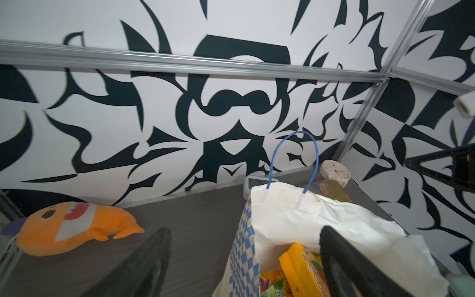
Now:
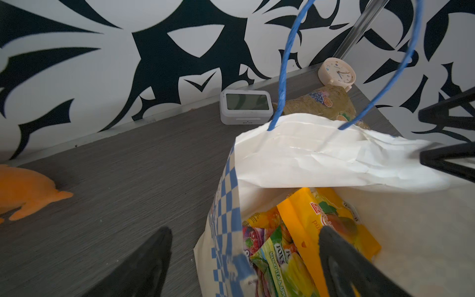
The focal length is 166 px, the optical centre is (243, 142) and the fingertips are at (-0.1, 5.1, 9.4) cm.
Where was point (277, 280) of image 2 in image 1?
out of view
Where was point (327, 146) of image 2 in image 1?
[301, 204]
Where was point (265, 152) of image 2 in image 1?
[267, 205]
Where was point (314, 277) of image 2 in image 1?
out of view
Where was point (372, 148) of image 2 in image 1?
[327, 208]
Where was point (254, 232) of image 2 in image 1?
[261, 281]
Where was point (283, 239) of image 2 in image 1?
[283, 289]
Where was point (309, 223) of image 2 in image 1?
[300, 270]
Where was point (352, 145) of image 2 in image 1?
[314, 205]
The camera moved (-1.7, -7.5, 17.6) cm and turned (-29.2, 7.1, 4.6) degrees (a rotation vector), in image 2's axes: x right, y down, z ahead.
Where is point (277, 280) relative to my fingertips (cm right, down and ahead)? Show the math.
In image 1: out of view, so can't triangulate
Depth ≈ 23.6 cm
Right of the camera ≈ 4.8 cm
Down from the camera ≈ 18.5 cm
Offset = (right, down, depth) − fingertips = (4.8, 18.5, 23.6) − (-0.1, 5.1, 9.4) = (4.9, 13.4, 14.2) cm
If I closed now, would that point be between the fingertips? no
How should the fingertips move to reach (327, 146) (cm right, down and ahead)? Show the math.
In image 1: (301, 204)
Lens distortion: small
With the camera's turn undone = (301, 204) rotated by (29.2, -7.1, -4.6) degrees = (277, 112)
Parallax in x = 277 − 327 = -50 px
Pixels from centre = 277 − 243 = 34 px
Depth = (focal length × move right − pixels from centre × move ahead) ÷ parallax = (166 × (-1.7) − 34 × 17.6) ÷ (-50) = (-282.2 − 598.4) ÷ (-50) = -880.6 ÷ (-50) = 17.6 cm
Right of the camera = (x − centre x) × depth ÷ focal length = (327 − 243) × 17.6 ÷ 166 = 8.9 cm
Down from the camera = (y − centre y) × depth ÷ focal length = (146 − 142) × 17.6 ÷ 166 = 0.4 cm
Offset = (right, down, depth) − fingertips = (8.9, 0.4, 17.6) − (-0.1, 5.1, 9.4) = (9.0, -4.7, 8.2) cm
If I closed now, would that point be between the fingertips? no
